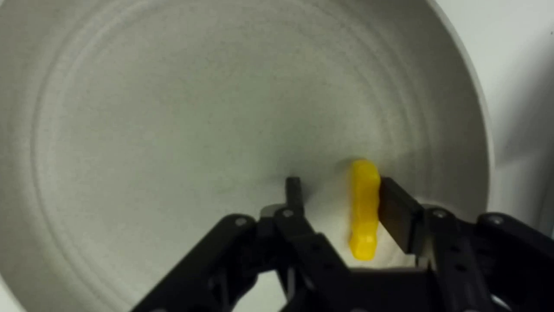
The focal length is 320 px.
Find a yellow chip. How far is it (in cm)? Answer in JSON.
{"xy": [364, 209], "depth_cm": 16.4}
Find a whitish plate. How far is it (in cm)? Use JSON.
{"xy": [194, 108], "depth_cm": 17.1}
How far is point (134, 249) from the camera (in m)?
0.193
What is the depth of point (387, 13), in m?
0.142
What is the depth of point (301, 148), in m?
0.170
